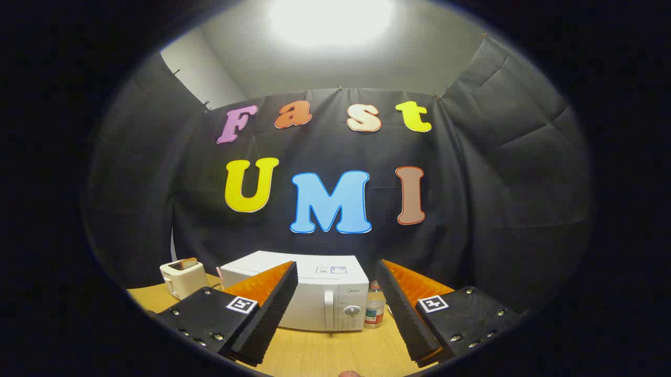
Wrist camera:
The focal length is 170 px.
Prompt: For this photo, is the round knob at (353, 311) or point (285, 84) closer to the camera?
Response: the round knob at (353, 311)

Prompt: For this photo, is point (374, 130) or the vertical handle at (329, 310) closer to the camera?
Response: the vertical handle at (329, 310)

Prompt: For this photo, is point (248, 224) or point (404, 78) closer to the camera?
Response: point (248, 224)

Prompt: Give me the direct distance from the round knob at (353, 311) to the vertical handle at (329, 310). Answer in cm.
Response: 5.9cm

